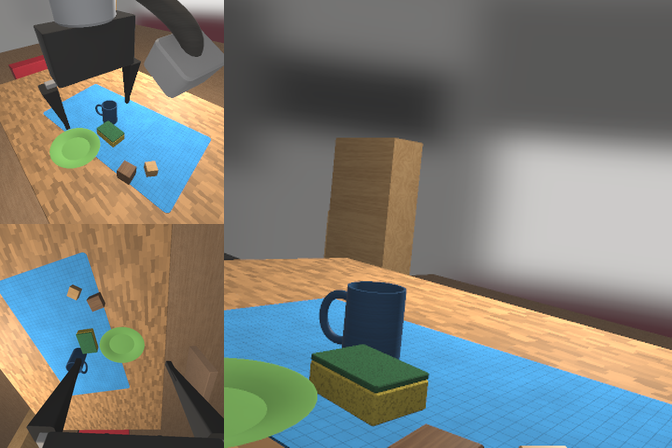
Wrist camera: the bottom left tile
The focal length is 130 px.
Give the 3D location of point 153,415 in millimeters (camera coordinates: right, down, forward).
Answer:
(261, 491, 859)

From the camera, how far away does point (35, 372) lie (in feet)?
2.272

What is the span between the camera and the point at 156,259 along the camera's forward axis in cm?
37.3

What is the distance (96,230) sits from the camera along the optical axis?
1.111ft

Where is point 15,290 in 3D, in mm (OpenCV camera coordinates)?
(-352, -168, 446)

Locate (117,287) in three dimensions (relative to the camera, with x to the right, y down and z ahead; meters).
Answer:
(0.018, -0.170, 0.427)

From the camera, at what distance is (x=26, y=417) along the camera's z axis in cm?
184.3

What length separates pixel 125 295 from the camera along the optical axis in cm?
44.1

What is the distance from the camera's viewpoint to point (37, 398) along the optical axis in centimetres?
82.4

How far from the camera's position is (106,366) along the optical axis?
63.8 centimetres

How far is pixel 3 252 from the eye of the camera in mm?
380

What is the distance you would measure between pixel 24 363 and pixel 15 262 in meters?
0.481

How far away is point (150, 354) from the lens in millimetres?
586

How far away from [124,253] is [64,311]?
0.973 feet

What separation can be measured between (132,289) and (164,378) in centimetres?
187.6

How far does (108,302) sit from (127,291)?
7.6cm
